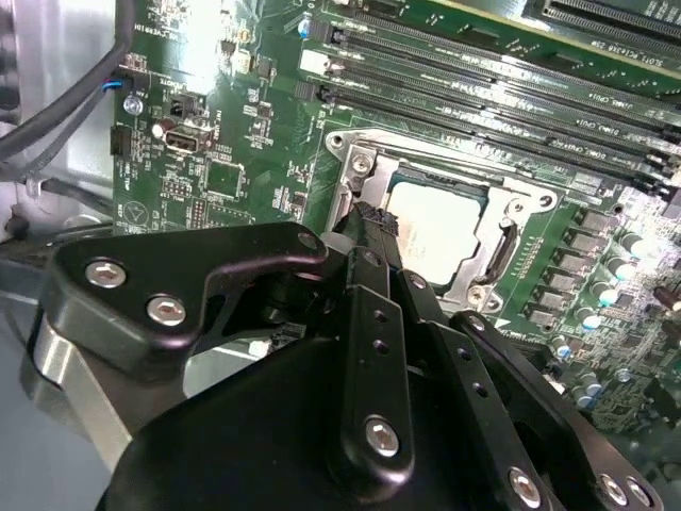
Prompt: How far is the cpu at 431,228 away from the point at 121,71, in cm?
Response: The distance is about 14.2 centimetres.

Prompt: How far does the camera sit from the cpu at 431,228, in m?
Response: Approximately 0.184 metres.

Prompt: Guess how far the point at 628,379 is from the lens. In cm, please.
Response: I'd say 22.2 centimetres.

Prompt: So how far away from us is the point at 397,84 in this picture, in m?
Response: The camera is 0.165 metres from the point at 397,84.

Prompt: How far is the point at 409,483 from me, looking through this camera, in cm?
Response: Roughly 6.5 centimetres from the viewpoint.

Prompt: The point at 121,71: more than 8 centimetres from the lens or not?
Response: Yes.

